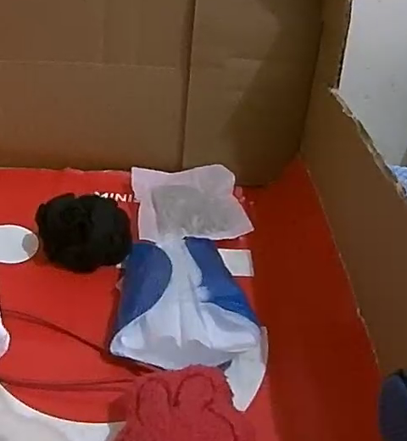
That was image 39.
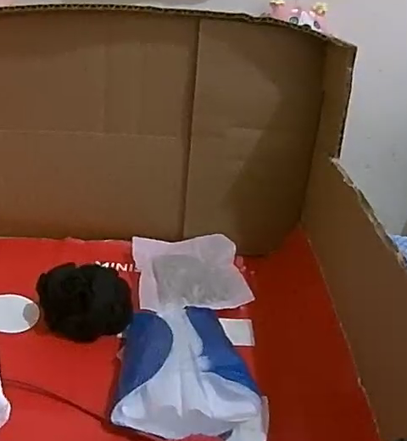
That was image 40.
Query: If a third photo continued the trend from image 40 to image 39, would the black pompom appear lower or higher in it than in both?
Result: higher
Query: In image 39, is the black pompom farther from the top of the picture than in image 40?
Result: no
